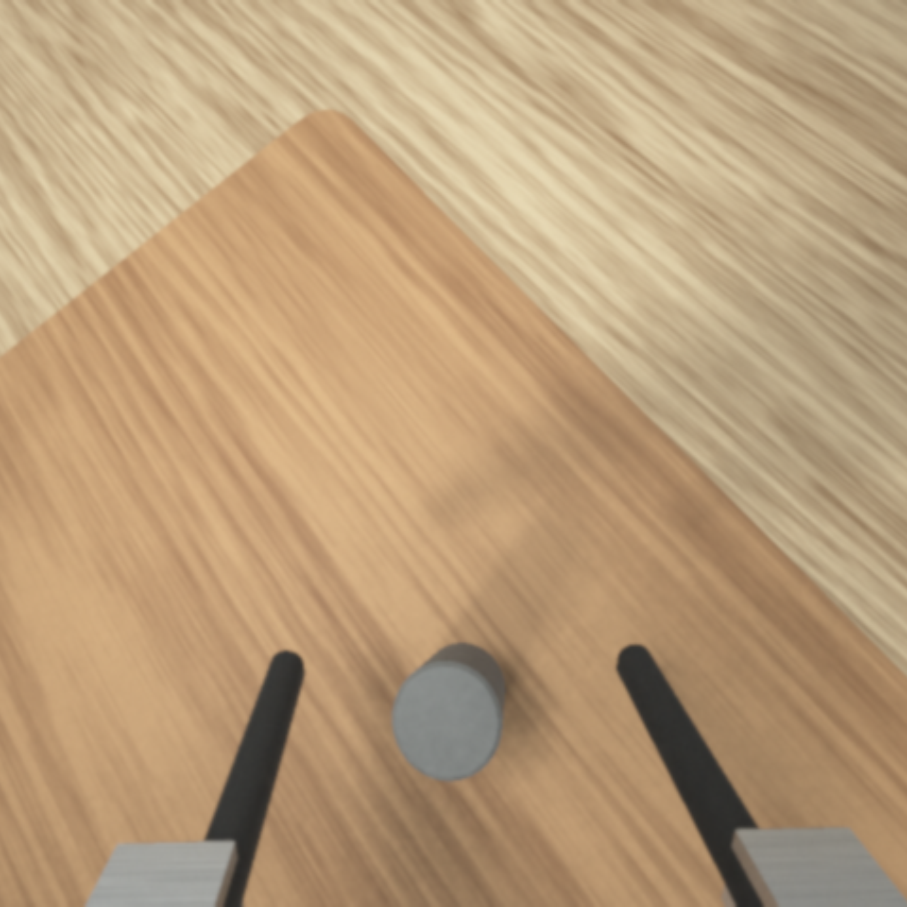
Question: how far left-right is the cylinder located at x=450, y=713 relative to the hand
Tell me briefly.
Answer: 0.3 cm to the left.

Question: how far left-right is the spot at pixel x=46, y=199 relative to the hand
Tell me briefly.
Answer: 17.4 cm to the left.

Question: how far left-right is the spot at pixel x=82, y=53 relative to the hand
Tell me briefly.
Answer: 16.8 cm to the left.

